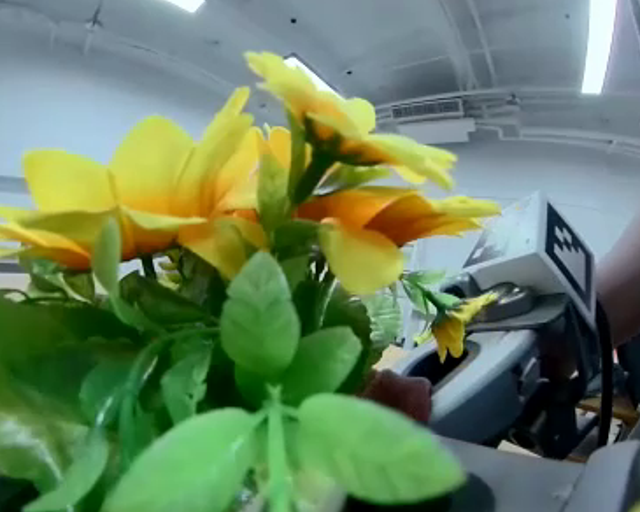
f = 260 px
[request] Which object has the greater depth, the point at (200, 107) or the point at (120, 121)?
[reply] The point at (200, 107), by depth.
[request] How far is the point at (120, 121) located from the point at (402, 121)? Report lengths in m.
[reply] About 3.36 m apart.
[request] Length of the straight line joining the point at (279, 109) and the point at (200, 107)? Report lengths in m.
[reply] That's roughly 1.10 m.
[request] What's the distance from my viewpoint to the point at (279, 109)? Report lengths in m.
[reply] Looks like 3.63 m.
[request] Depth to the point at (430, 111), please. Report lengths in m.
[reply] About 3.17 m.
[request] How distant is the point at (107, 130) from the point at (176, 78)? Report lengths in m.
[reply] Straight line: 1.13 m.
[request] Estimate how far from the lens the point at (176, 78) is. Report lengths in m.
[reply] I'd say 2.73 m.
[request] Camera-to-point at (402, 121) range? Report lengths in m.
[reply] It's 3.42 m away.
